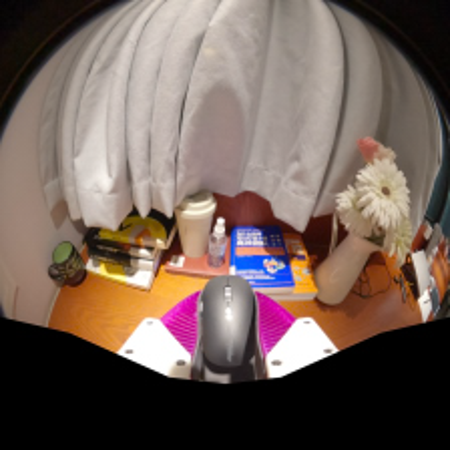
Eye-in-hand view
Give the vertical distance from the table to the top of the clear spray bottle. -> Approx. 0.15 m.
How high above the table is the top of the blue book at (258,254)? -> Approx. 0.06 m.
